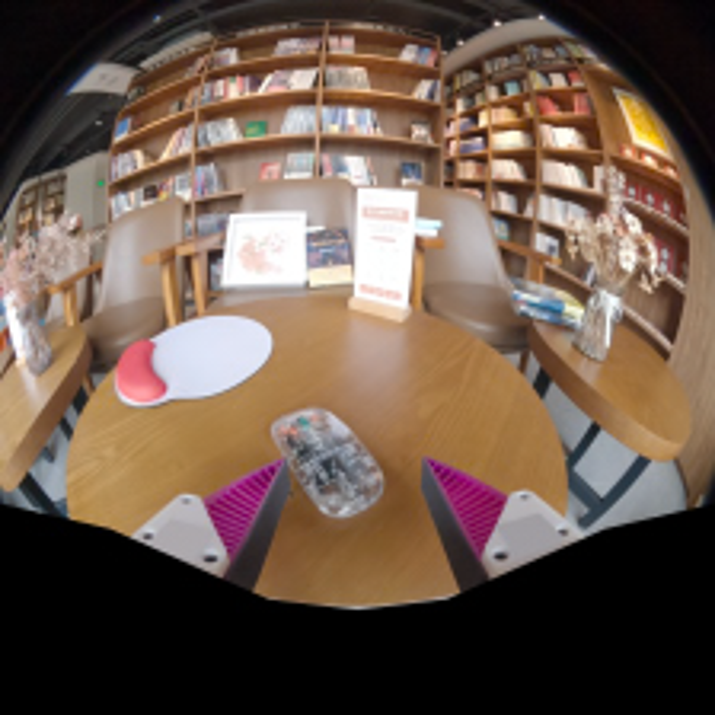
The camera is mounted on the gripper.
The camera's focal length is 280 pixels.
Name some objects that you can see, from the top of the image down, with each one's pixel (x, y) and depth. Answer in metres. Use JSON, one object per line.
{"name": "dark book", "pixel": [413, 173], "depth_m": 1.757}
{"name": "brown leather chair", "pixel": [323, 202], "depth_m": 0.969}
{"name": "white sign stand", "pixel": [384, 250], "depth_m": 0.441}
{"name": "white picture frame", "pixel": [260, 250], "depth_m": 0.899}
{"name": "dark book", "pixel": [327, 250], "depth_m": 0.935}
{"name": "brown leather chair", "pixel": [467, 285], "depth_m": 1.059}
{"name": "white mouse pad", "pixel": [209, 355], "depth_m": 0.353}

